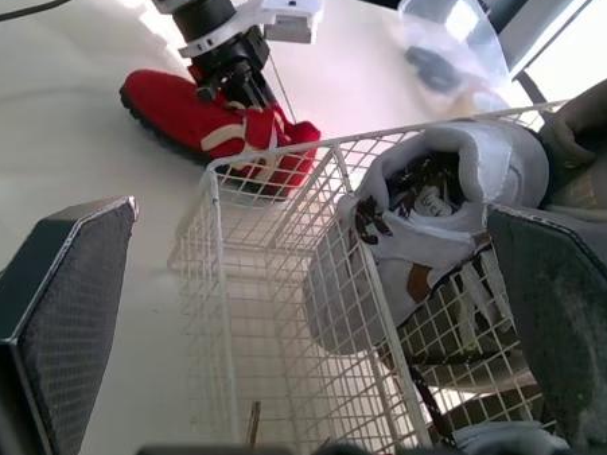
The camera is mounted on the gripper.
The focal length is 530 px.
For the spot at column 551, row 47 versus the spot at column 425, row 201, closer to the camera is the spot at column 425, row 201.
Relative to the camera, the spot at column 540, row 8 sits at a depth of 1.120m.
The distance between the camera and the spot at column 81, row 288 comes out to 0.074m.
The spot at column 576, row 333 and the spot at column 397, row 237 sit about 0.172m from each other.
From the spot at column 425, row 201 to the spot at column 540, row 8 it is 1.081m.
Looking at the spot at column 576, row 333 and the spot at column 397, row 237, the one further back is the spot at column 397, row 237.
